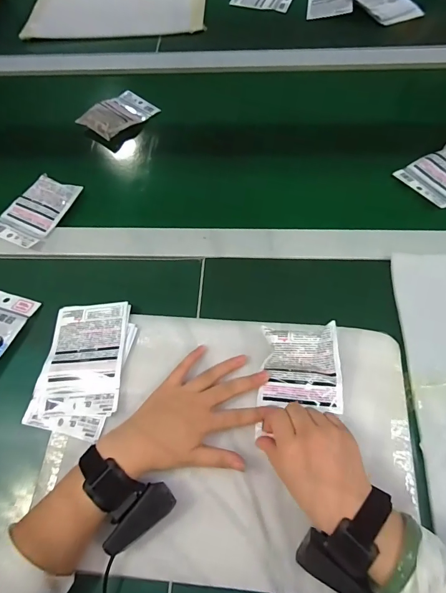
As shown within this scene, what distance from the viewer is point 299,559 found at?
365mm

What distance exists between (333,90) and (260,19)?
0.479 m

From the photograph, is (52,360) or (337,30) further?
(337,30)

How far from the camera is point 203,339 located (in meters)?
0.486

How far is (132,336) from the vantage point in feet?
1.590

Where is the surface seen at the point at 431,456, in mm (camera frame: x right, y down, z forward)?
(224, 171, 403)

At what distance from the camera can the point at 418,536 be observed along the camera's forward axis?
0.319m

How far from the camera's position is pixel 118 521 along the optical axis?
14.84 inches

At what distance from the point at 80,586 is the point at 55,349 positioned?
25.2 cm

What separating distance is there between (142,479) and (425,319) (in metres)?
0.378

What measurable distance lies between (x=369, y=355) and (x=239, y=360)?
0.161 metres

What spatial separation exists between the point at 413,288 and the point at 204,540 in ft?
1.254

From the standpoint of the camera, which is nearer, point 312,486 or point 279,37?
point 312,486

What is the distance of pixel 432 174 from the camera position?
0.564 meters

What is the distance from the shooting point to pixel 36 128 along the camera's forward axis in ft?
2.873

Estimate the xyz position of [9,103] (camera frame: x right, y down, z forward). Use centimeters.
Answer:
(-47.9, -43.4, 81.7)

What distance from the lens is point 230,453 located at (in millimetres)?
399

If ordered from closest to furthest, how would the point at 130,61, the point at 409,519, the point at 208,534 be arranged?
1. the point at 409,519
2. the point at 208,534
3. the point at 130,61

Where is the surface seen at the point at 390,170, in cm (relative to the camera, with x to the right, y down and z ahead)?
(27.3, -20.6, 57.9)

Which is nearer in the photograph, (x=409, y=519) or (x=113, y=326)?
(x=409, y=519)

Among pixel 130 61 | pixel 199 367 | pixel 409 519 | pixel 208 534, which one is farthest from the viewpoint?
pixel 130 61

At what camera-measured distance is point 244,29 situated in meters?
0.773

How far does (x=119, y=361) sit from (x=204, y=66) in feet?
2.155
